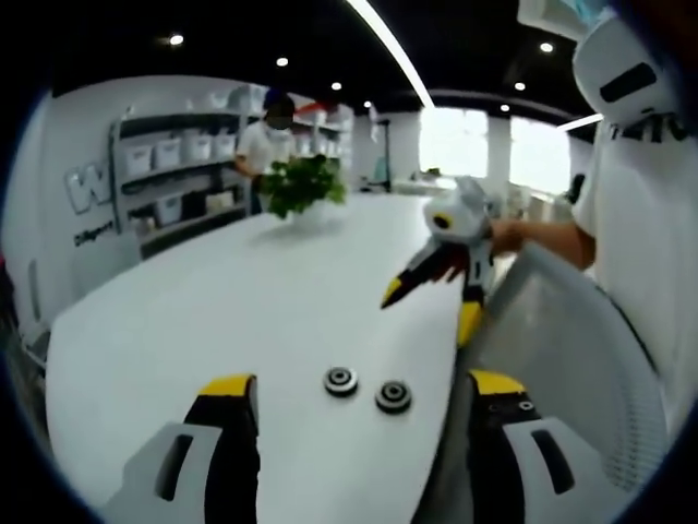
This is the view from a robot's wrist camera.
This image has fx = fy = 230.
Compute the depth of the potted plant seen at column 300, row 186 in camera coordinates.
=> 80.4cm
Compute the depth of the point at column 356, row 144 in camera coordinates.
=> 470.7cm
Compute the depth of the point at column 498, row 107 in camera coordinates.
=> 331.3cm
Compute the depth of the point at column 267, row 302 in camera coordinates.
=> 46.0cm
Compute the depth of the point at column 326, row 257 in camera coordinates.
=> 67.6cm
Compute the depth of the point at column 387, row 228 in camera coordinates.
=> 95.0cm
